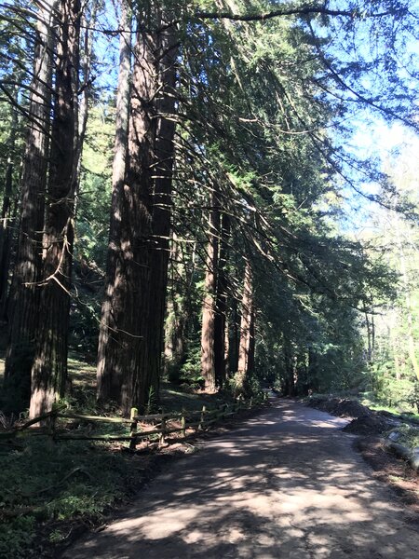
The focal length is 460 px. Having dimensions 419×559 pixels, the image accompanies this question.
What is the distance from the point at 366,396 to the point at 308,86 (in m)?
27.2

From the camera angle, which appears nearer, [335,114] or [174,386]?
[335,114]

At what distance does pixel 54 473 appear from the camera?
6.09m

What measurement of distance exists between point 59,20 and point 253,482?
8802 mm

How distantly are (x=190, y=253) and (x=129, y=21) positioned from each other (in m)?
6.40

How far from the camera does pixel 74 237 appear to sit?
9562 millimetres

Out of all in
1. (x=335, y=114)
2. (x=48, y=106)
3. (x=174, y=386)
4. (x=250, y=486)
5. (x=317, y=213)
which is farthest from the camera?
(x=317, y=213)

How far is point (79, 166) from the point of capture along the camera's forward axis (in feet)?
56.0

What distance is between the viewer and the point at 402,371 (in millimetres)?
43062

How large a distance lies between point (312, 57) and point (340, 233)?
106ft

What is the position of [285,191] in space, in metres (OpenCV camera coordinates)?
(4.17, -4.83, 25.16)

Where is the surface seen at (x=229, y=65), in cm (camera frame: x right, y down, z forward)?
(37, -391, 838)

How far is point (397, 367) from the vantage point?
44781 mm

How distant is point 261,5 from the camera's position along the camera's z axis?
8.16 m

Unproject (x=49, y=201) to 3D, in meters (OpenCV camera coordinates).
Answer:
(-3.19, -1.55, 9.15)

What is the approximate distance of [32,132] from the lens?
36.2ft

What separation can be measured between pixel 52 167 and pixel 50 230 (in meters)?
1.31

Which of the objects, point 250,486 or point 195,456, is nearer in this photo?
point 250,486

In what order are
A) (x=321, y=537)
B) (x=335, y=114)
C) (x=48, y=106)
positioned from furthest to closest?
(x=335, y=114) → (x=48, y=106) → (x=321, y=537)

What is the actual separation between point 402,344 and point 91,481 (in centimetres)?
4804

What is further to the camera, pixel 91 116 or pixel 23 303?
pixel 91 116

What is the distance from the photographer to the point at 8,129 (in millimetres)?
19906

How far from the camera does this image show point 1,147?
1430 cm
